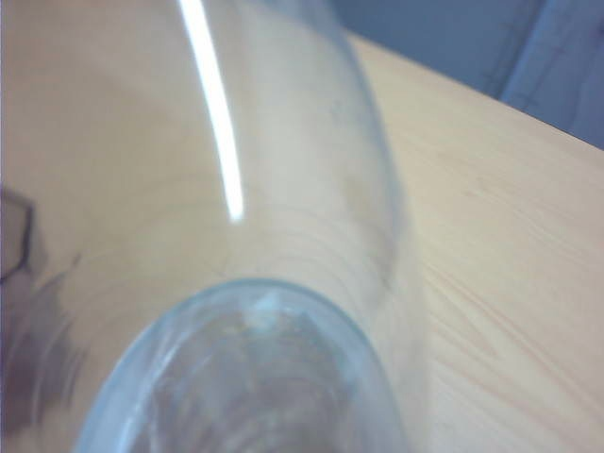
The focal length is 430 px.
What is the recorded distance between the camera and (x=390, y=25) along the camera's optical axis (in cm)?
179.5

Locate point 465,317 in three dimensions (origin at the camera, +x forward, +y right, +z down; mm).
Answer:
(294, 108, 63)

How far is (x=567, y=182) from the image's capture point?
0.443m

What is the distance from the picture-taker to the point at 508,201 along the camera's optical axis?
1.318 ft

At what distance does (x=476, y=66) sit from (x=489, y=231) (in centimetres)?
152.8

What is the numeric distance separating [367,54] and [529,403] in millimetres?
512

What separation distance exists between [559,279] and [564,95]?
4.815ft

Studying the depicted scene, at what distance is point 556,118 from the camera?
1571 millimetres

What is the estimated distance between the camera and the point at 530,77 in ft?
5.130

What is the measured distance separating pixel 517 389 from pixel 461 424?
48 millimetres

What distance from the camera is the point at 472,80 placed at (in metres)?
1.706

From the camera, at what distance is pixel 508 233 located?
367mm

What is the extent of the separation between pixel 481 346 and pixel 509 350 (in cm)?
1.8

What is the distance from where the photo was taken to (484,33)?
1.593 m

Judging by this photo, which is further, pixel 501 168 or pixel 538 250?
pixel 501 168

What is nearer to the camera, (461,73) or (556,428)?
(556,428)

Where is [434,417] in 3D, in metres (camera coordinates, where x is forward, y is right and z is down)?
(0.240, 0.071, 0.107)

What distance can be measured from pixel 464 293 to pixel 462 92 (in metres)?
0.357

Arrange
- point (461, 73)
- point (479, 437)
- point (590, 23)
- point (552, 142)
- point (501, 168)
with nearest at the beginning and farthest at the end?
point (479, 437), point (501, 168), point (552, 142), point (590, 23), point (461, 73)

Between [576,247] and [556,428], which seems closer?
[556,428]

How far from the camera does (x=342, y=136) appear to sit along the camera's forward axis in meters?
0.446

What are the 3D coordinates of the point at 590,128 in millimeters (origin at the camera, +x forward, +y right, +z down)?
(1511, 993, -338)

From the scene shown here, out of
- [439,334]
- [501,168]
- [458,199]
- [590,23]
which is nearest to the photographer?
[439,334]
